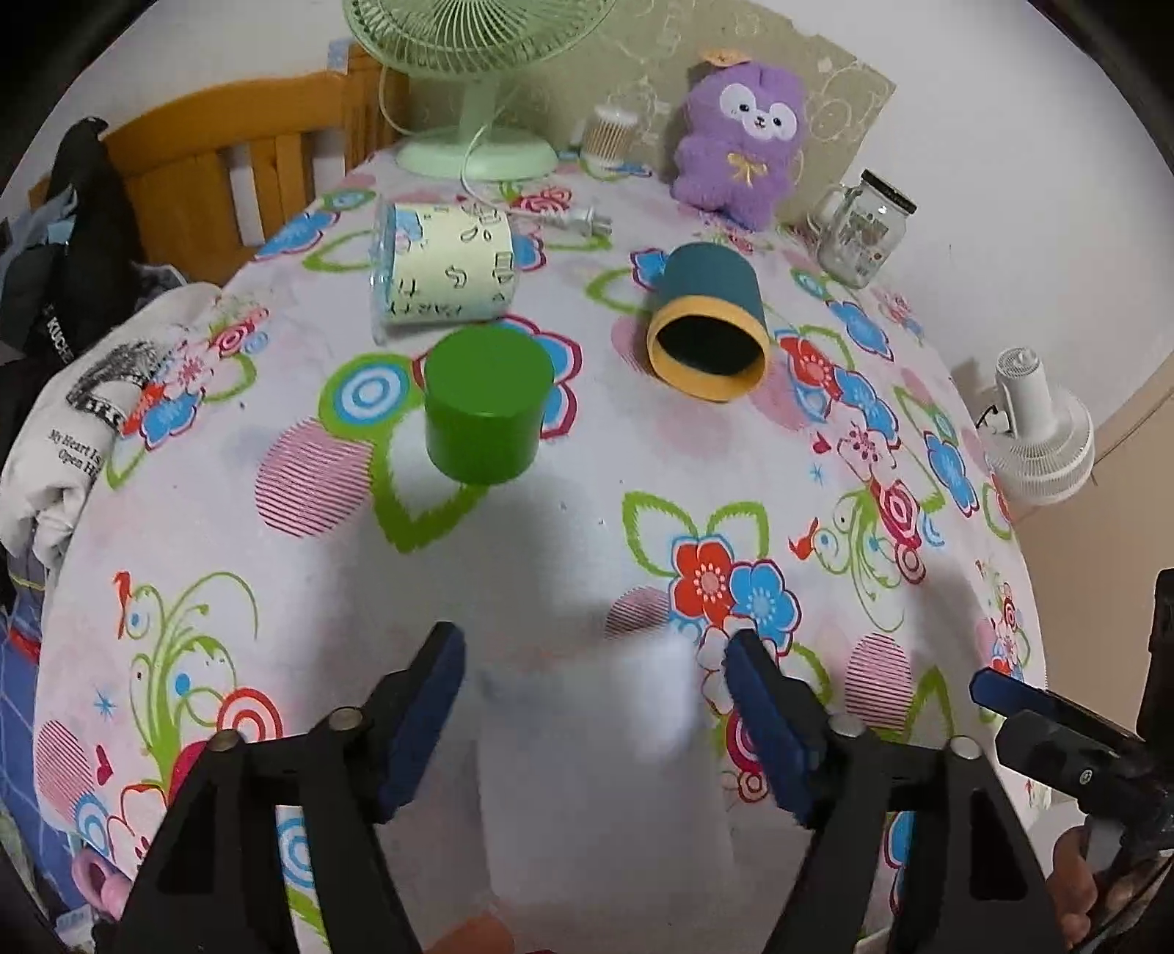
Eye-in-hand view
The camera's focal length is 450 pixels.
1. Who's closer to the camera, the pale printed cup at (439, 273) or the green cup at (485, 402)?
The green cup is nearer.
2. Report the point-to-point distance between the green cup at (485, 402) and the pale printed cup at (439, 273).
It's about 3.3 inches.
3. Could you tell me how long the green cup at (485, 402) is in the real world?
2.7 inches.
